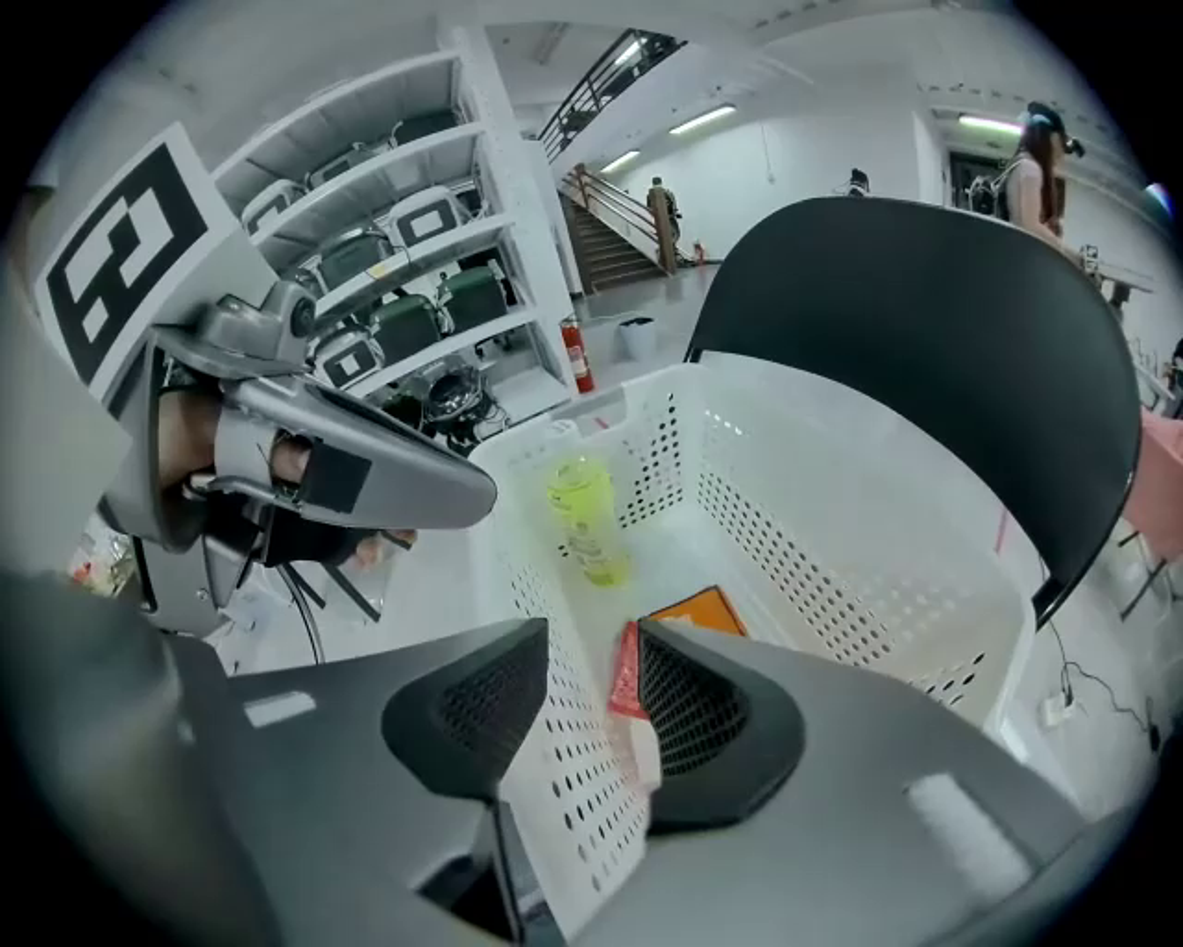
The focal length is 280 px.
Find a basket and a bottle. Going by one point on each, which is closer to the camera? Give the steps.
Basket: pixel (832, 557), depth ≈ 18.5 cm
Bottle: pixel (581, 481), depth ≈ 23.0 cm
Comparison: 18.5 < 23.0
Closer to the camera: basket
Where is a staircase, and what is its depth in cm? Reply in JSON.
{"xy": [605, 254], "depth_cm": 344.8}
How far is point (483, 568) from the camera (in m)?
0.16
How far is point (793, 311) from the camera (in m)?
0.22
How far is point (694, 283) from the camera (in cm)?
303.2
